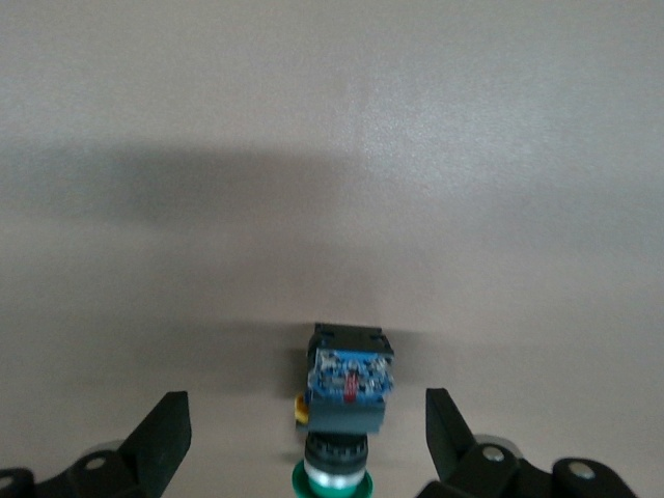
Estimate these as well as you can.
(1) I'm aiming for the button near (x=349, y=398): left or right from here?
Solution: right
